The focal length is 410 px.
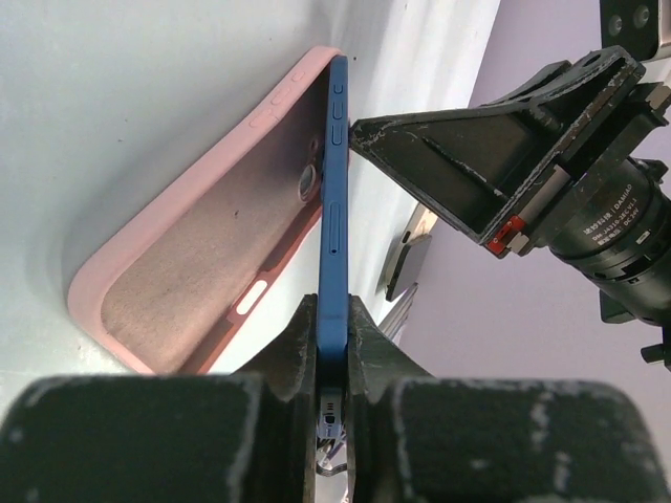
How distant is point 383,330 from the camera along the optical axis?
607 mm

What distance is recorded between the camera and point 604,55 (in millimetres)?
181

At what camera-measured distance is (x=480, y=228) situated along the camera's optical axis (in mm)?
201

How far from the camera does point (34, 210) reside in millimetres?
93

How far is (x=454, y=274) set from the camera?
732 millimetres

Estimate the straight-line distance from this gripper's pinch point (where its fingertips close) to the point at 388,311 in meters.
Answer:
0.458

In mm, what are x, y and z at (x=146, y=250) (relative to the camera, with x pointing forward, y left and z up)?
(123, 58, 1)

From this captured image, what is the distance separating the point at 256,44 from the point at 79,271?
94 mm

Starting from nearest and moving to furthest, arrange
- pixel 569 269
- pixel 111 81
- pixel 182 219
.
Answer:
pixel 111 81, pixel 182 219, pixel 569 269

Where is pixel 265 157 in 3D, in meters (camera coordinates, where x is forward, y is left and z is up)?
(0.164, 0.029, 0.039)

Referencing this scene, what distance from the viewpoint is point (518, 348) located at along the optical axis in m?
0.726

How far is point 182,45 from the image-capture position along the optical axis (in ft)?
0.375

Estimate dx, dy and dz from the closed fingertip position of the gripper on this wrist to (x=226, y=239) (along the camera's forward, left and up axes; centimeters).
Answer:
(1.2, 4.2, 2.4)

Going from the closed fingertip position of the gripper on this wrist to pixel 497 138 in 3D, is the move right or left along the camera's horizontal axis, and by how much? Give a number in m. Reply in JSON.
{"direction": "right", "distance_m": 0.077}

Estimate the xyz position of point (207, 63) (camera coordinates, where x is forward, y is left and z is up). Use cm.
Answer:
(12.5, 4.1, 5.9)

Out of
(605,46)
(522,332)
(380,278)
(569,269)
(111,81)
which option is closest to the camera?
(111,81)

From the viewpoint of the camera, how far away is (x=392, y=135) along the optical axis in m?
0.193

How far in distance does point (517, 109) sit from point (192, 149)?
144mm

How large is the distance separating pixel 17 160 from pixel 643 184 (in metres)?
0.252

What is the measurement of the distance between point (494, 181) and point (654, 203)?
0.283 feet

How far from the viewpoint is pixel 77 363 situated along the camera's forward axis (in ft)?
0.392

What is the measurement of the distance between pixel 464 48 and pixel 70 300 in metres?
0.460

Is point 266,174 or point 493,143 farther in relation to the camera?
point 493,143

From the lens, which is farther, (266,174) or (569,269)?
(569,269)

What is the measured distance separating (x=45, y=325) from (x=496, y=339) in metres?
0.740

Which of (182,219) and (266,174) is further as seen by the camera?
(266,174)

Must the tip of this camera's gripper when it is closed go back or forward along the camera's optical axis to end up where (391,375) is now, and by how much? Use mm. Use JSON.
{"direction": "back", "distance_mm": 72}
